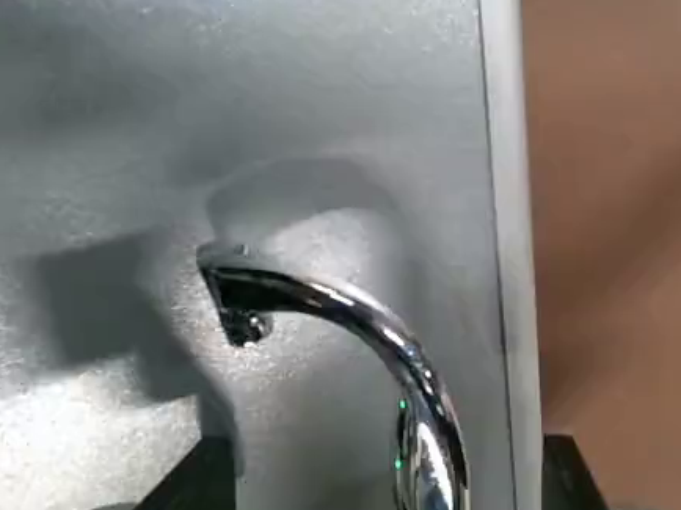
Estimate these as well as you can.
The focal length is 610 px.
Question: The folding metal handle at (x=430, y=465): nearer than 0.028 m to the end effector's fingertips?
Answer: yes

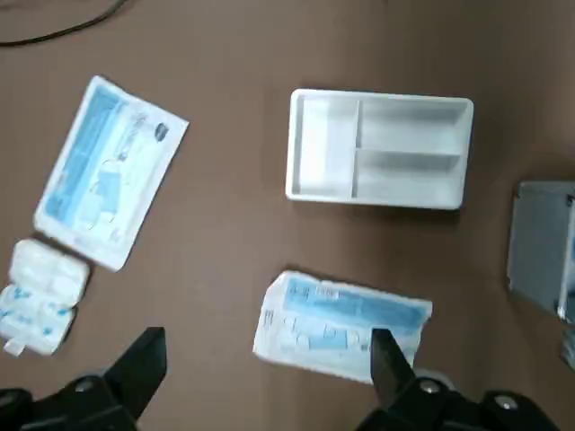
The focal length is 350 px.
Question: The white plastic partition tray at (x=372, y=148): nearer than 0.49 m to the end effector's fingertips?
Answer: yes

